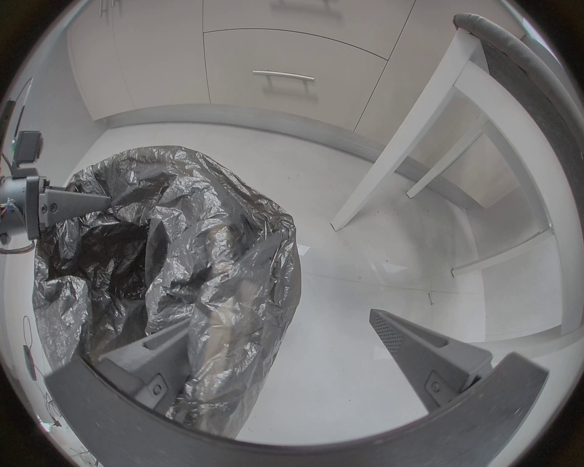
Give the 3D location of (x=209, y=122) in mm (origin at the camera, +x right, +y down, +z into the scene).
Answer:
(-323, -435, 493)

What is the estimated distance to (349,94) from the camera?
30.8cm

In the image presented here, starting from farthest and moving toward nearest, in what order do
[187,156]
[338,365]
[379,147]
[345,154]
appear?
[345,154]
[379,147]
[338,365]
[187,156]

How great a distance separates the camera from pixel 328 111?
366mm

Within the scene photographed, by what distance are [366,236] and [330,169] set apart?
0.238 m

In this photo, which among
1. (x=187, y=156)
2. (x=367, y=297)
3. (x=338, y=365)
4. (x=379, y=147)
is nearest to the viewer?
(x=187, y=156)

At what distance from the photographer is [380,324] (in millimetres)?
79

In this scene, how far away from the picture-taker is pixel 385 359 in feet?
0.884

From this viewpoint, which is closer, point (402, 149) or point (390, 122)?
point (402, 149)

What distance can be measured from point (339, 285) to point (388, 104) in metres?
0.479

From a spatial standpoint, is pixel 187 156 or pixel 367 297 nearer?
pixel 187 156

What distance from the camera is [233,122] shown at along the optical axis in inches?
19.32

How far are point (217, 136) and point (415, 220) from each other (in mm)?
745

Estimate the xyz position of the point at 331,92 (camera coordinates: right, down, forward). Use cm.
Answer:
(10.1, -36.5, 31.5)

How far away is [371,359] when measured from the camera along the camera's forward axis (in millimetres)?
268

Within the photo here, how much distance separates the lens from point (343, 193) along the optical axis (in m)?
0.439

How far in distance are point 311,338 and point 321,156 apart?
20.36 inches

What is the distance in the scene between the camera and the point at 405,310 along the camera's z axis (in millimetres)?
324

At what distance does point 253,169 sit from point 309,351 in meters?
0.464

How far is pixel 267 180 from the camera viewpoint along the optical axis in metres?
0.413

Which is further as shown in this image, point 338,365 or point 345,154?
point 345,154

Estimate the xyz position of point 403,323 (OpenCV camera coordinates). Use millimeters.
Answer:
(57, 46, 63)

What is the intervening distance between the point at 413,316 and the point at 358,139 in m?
0.557
